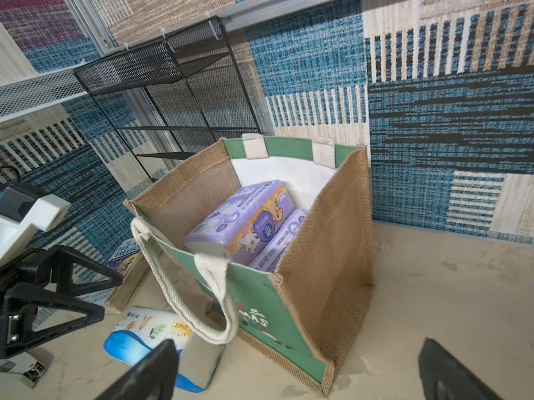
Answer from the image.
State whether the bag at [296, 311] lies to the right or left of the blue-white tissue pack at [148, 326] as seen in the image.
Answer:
Right
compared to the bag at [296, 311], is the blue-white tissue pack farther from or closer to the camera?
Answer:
Farther
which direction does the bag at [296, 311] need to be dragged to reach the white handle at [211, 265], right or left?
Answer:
Left
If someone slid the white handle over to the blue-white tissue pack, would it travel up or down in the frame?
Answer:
Down
